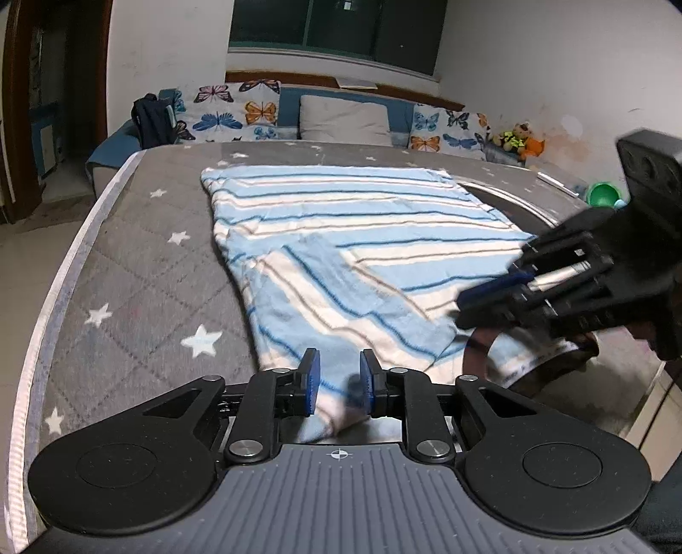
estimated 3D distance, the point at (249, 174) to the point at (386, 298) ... 27.1 cm
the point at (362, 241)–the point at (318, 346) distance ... 13.9 cm
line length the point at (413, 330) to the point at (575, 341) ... 16.0 cm
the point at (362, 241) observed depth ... 29.5 cm
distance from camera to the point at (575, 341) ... 21.9 cm
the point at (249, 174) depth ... 39.3 cm
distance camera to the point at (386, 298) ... 22.6 cm
